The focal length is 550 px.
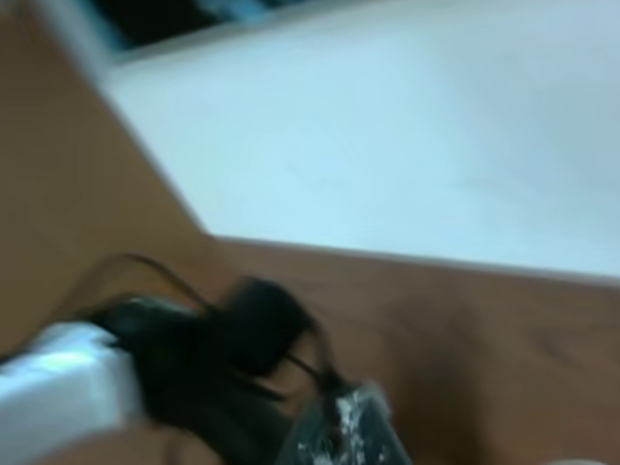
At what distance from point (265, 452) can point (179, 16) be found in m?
0.664

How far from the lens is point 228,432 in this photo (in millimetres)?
383

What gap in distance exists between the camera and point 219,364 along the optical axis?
1.258ft

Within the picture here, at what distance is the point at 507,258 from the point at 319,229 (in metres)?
0.316

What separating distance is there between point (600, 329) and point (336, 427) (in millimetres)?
623

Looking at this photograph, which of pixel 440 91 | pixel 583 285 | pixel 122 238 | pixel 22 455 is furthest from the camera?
pixel 122 238

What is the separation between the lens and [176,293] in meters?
1.060

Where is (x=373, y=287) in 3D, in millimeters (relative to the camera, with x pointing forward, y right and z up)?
(829, 97, -84)

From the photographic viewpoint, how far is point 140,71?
0.896 metres

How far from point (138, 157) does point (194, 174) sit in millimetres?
118

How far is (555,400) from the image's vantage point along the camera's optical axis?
0.566 m

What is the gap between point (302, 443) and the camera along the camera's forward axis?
3.06 inches

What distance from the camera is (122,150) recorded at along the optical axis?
3.342ft

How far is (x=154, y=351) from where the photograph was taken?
1.139 ft

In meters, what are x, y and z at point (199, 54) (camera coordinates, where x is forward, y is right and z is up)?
(0.794, -0.156, 0.252)

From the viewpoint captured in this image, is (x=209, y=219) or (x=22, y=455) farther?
(x=209, y=219)

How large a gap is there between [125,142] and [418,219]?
0.579 meters

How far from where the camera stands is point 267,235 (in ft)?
3.302

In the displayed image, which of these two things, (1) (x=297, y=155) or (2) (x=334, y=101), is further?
(1) (x=297, y=155)

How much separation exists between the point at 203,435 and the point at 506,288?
18.84 inches

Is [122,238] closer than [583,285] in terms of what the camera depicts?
No

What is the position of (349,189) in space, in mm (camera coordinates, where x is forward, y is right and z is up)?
(788, 57, 61)

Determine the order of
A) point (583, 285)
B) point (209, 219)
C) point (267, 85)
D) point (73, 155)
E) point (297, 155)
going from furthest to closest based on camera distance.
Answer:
point (209, 219) > point (73, 155) > point (297, 155) > point (267, 85) > point (583, 285)
